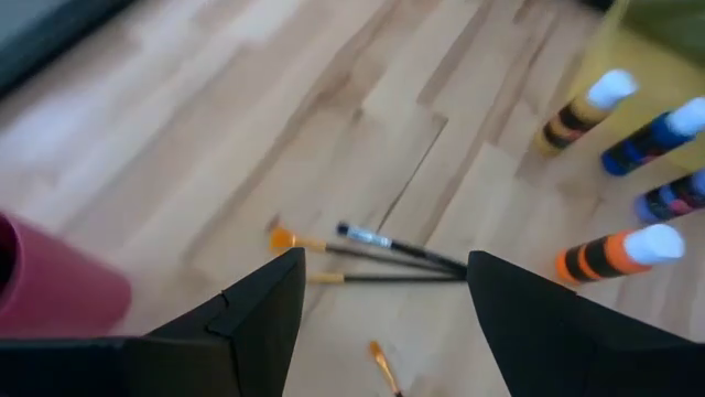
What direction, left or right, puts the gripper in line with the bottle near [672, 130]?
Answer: right
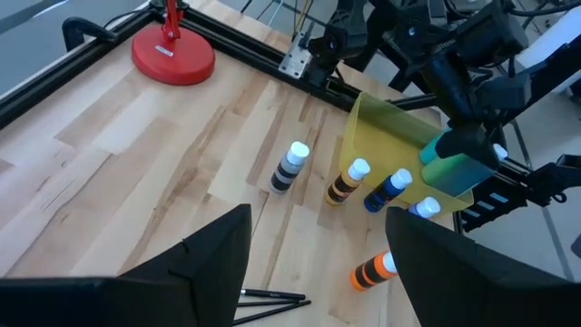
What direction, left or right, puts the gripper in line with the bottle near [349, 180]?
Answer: right
